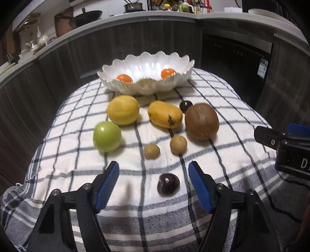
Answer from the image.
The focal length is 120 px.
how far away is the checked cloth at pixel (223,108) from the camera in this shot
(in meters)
0.24
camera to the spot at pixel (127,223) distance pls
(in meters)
0.10
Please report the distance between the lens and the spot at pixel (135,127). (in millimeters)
219
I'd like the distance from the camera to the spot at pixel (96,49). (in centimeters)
63
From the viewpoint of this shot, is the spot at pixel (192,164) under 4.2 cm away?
No.
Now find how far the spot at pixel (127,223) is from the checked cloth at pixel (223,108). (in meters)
0.28
